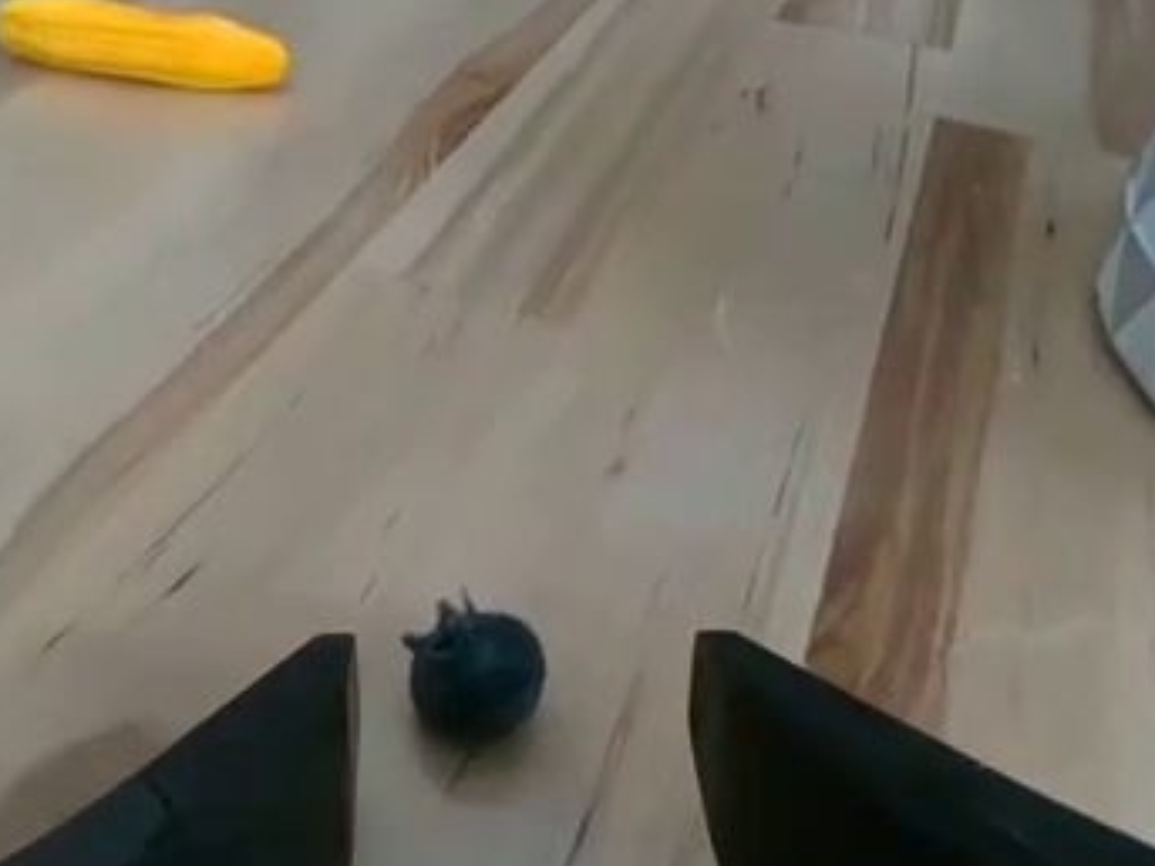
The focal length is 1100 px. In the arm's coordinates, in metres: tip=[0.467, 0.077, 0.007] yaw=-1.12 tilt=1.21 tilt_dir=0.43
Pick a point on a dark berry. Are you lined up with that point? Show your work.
Dark berry: at (479, 675)
Spot straight below the gripper: (530, 742)
Offset right in the picture ≈ -0.006 m
Offset up in the picture ≈ 0.004 m
Picture right, in the arm's axes = (cos(yaw), sin(yaw)) = (cos(-1.12), sin(-1.12)) = (0.436, -0.900)
Picture up, in the arm's axes = (-sin(yaw), cos(yaw)) = (0.900, 0.436)
Move = offset right × picture right + offset up × picture up = -0.006 × (0.436, -0.900) + 0.004 × (0.900, 0.436) = (0.001, 0.007) m
New position = tip + move = (0.467, 0.077) + (0.001, 0.007) = (0.468, 0.084) m
Distance to move = √(0.001² + 0.007²) = 0.007 m
Lined up (within 0.02 m)? 0.007 < 0.02, so yes
